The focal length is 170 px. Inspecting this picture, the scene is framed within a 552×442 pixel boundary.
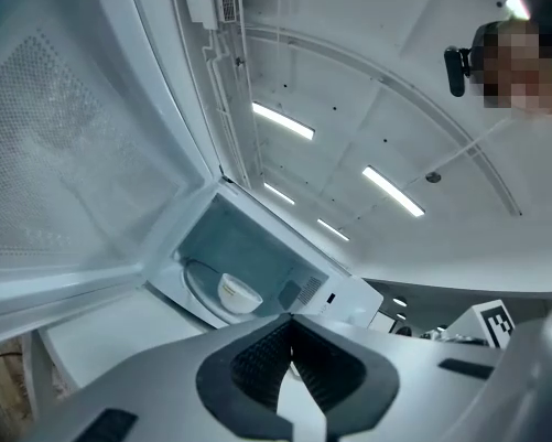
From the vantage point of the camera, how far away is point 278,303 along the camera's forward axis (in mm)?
440

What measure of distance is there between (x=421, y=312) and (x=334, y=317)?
18.502 ft

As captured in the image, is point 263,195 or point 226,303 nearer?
point 226,303

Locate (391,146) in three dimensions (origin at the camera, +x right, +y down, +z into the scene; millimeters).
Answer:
(1996, -1352, 2405)

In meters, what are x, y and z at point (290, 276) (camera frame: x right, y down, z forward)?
(0.044, 0.173, 0.501)

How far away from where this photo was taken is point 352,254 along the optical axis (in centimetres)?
580.0

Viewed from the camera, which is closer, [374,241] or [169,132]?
[169,132]

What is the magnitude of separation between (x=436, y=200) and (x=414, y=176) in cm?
67.0

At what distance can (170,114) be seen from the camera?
0.351 ft

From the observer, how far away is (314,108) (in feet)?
9.275

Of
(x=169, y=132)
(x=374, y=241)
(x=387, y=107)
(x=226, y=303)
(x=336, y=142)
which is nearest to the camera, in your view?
(x=169, y=132)

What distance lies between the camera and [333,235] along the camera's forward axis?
19.668 ft

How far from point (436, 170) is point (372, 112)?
1.462 m

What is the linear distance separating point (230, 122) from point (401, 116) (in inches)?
134.14

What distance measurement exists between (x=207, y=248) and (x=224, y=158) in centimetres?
485.4

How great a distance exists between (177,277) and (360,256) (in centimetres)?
631.8

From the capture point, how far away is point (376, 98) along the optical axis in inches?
76.58

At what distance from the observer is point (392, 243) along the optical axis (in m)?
4.314

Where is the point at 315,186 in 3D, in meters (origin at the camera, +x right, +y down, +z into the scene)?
(1.201, -1.056, 4.943)

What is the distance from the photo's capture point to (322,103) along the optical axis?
2.628 meters

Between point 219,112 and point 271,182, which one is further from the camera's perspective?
point 271,182

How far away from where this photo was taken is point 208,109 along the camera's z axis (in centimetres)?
320.1

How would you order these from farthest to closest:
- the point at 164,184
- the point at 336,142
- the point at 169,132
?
1. the point at 336,142
2. the point at 164,184
3. the point at 169,132
